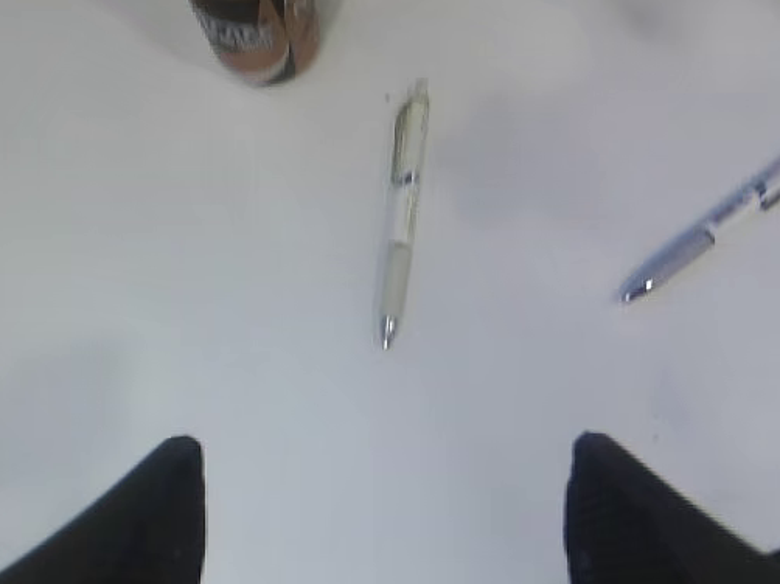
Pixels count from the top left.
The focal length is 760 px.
(1) I'd like to know the vertical offset, gripper frame, from my fingers' line to the coffee bottle. Roughly is fine.
Solution: Up 69mm
(2) For alignment with the cream pen, what lateral step should the arm take? Roughly is fine.
Solution: Right 13mm
(3) Is the coffee bottle right of the gripper or left of it?
Solution: Left
(4) How far does the hand have to reach forward to get level with the coffee bottle? Roughly is fine.
Solution: About 254mm
